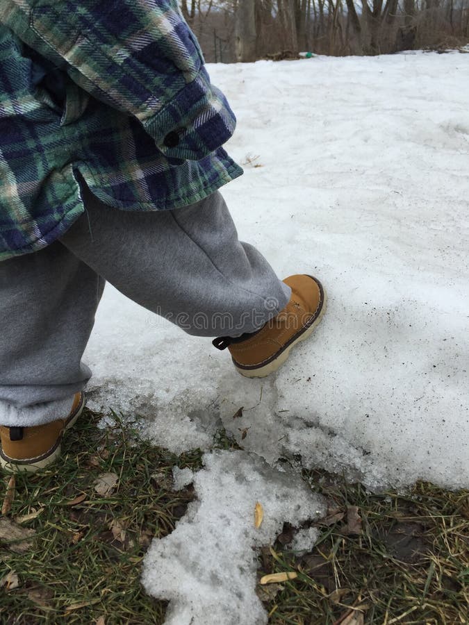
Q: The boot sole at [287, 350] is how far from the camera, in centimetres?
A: It's about 82.7 centimetres away.
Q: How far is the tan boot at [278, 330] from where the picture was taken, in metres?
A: Close to 0.817 metres.
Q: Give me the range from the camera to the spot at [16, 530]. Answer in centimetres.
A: That's 70.6 centimetres.
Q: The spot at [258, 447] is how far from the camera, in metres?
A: Approximately 0.769 metres.
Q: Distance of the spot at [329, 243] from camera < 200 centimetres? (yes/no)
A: Yes
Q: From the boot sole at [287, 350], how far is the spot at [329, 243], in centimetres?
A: The distance is about 24.5 centimetres.
